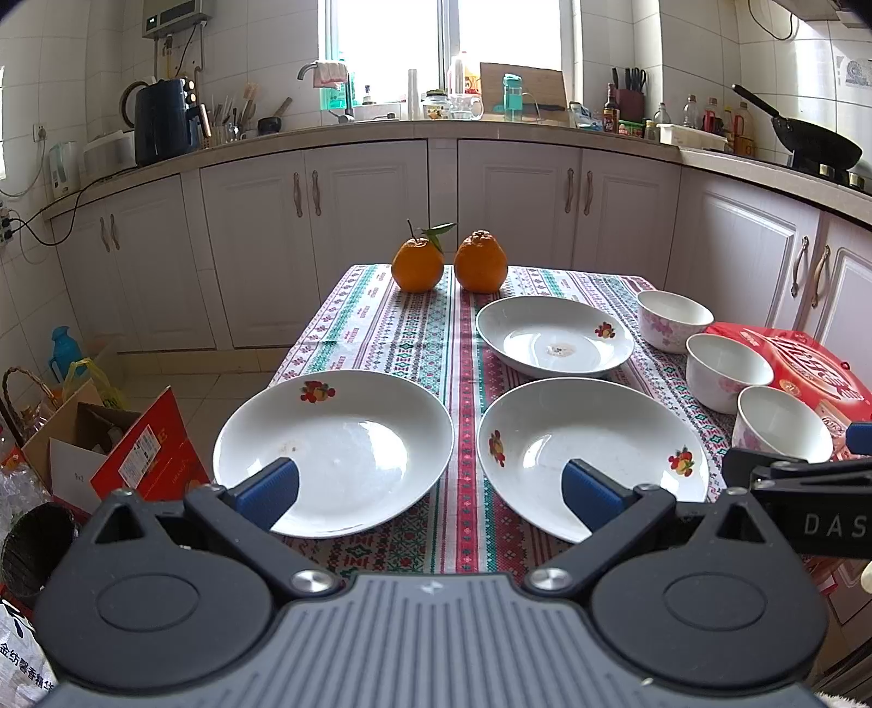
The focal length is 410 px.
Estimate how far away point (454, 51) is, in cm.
133.4
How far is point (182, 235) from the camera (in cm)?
116.2
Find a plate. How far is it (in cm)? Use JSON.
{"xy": [368, 438], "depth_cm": 33.0}
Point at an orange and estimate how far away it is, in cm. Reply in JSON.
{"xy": [479, 261], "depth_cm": 57.2}
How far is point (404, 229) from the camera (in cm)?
119.9
